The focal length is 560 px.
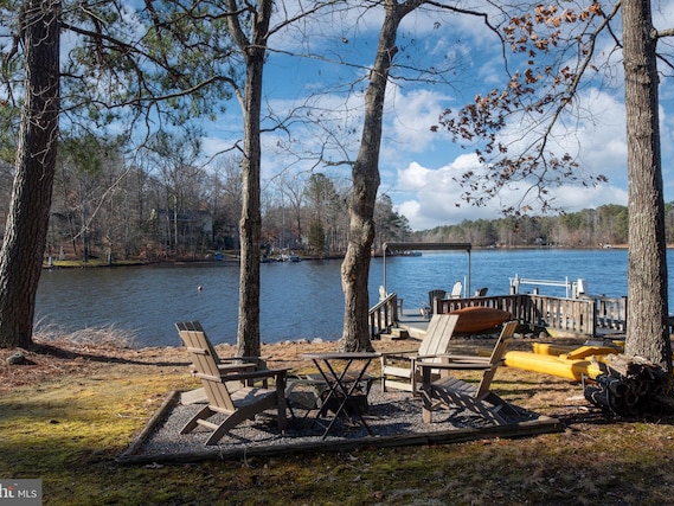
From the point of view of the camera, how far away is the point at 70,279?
1498 inches

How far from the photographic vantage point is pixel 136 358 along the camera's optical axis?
32.3 feet

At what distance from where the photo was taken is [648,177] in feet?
17.9

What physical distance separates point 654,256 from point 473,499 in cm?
346

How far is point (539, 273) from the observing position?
159ft

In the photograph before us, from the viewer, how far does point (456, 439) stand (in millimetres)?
4356

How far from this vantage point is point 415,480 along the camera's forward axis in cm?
357

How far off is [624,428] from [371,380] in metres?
2.16

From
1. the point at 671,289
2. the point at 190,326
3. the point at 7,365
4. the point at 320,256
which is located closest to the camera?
the point at 190,326

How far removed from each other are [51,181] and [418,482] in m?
8.14

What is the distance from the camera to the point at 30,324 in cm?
888

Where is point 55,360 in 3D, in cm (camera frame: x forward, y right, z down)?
(850, -428, 164)

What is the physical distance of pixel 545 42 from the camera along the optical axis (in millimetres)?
7710

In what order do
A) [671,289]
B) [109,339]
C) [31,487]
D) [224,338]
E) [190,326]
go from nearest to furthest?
[31,487], [190,326], [109,339], [224,338], [671,289]

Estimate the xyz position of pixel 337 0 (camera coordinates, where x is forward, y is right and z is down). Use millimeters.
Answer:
(6109, 0, -2756)

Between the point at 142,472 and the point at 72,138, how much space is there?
324 inches

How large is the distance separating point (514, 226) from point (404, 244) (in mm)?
6289

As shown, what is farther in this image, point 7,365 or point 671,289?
point 671,289

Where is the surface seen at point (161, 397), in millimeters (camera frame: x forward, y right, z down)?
(6084, -1905, 1571)

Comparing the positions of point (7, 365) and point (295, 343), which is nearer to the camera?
point (7, 365)

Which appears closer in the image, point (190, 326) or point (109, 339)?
point (190, 326)

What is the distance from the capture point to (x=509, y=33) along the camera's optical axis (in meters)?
7.41

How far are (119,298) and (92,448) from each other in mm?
25701
